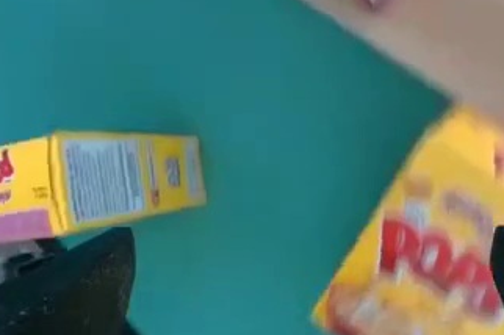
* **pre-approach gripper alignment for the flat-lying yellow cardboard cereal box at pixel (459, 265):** Right by 60 millimetres, down by 49 millimetres.
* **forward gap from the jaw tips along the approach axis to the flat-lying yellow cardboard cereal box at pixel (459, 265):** 81 millimetres.
